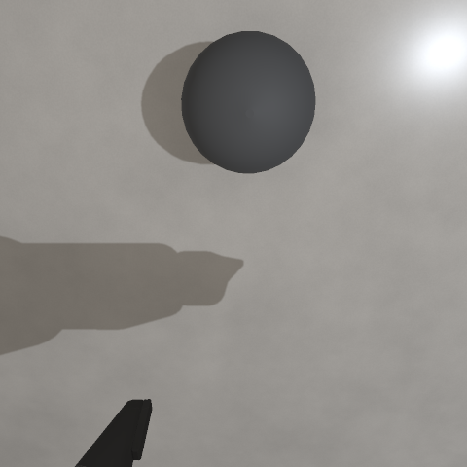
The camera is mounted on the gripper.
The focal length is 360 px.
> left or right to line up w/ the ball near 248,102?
left
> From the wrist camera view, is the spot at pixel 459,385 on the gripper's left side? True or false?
false
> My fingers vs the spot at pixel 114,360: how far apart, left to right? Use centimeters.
10.5 to the left
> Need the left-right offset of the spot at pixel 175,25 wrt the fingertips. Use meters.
0.048 to the left
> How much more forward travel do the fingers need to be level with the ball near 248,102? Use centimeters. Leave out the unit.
6.1
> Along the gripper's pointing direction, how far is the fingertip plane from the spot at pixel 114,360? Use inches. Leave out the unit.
4.8
